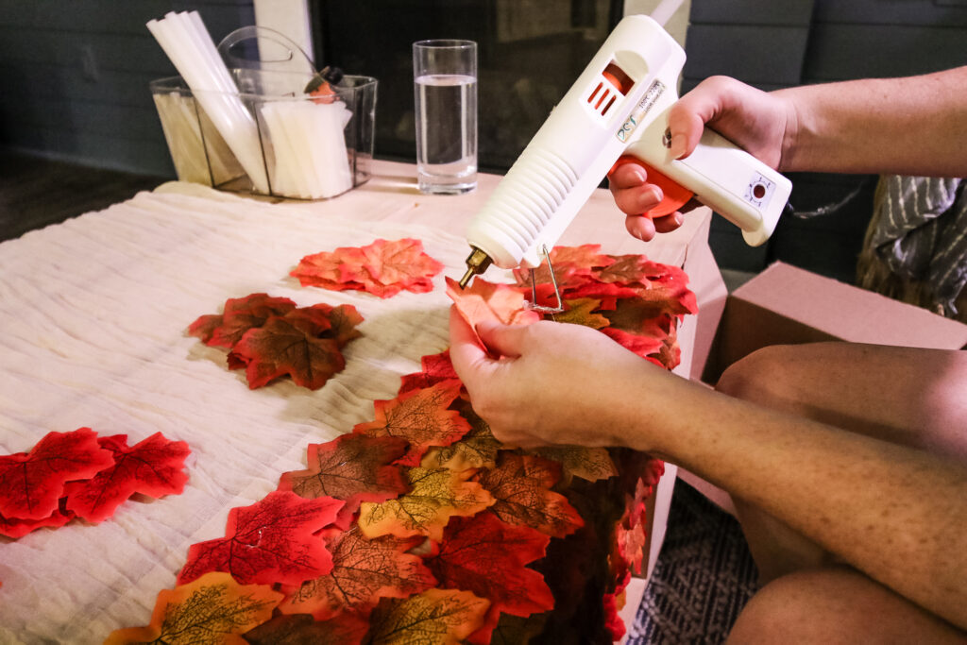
**I'd like the distance from the camera to the brown artificial leaf near (361, 574).**
36.5 centimetres

**distance camera the glue gun trigger**
52.5 centimetres

**Estimate the distance that separates the brown artificial leaf near (361, 574) and the hot glue gun near (600, 144).**
27.9 centimetres

